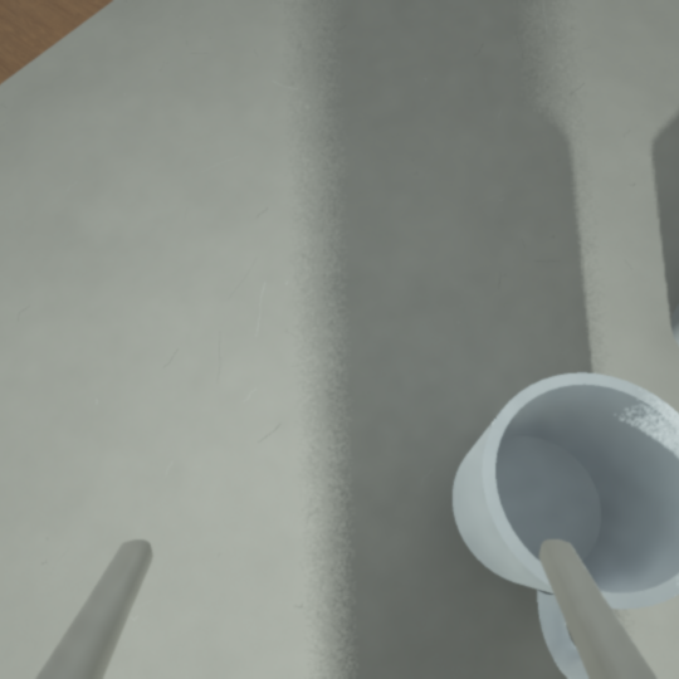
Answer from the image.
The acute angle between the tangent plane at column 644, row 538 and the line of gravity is 0°.
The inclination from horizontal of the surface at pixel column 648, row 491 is 90°.
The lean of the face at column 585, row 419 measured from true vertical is 0°.
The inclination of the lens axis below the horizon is 67°.
